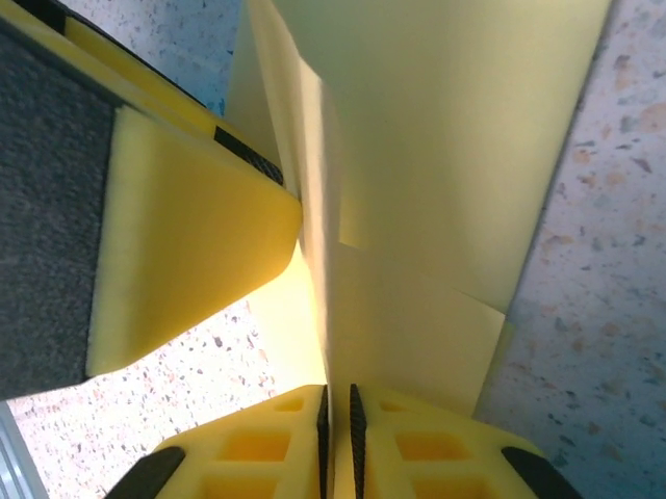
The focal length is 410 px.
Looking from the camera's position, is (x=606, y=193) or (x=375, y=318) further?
(x=375, y=318)

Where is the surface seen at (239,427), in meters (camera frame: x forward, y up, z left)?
(0.069, -0.030, 0.016)

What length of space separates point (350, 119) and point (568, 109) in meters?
0.05

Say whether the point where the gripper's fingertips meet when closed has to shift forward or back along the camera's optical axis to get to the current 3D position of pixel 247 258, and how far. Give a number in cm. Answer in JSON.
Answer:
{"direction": "back", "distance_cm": 2.4}

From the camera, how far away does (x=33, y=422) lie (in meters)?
0.24

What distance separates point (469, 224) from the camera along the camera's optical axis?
0.08m

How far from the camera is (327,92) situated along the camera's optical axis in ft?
0.32

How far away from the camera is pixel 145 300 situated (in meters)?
0.05

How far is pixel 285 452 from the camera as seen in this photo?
63 millimetres

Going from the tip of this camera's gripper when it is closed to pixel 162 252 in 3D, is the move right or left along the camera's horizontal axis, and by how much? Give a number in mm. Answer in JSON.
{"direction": "left", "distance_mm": 24}

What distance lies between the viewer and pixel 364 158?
0.316 ft

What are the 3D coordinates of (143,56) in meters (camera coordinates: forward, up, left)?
(0.148, 0.072, 0.070)

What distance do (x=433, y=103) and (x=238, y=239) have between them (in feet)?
0.17

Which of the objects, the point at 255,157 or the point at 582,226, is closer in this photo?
the point at 582,226

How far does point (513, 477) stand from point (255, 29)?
0.12 meters

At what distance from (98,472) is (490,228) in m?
0.22

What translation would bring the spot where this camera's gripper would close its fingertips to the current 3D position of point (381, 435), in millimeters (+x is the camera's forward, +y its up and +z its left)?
(-27, 5, -6)

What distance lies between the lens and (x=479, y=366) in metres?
0.08

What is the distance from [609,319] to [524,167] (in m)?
0.03

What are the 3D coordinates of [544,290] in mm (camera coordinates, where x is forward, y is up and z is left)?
(76, -7, -39)

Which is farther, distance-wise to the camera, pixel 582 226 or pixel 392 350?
pixel 392 350

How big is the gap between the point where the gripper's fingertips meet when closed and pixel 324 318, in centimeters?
2.0

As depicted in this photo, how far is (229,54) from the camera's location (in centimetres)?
12.1

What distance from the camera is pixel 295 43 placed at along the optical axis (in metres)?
0.10

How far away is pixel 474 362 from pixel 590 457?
25 mm
